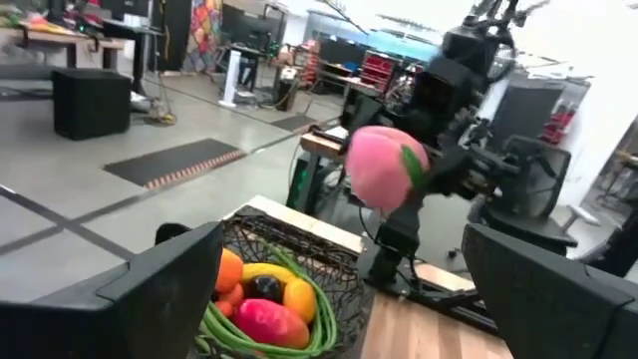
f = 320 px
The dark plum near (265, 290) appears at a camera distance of 51cm.
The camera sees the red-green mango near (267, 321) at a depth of 45cm.
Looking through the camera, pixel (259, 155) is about 375cm away.
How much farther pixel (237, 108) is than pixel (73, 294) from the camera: 533cm.
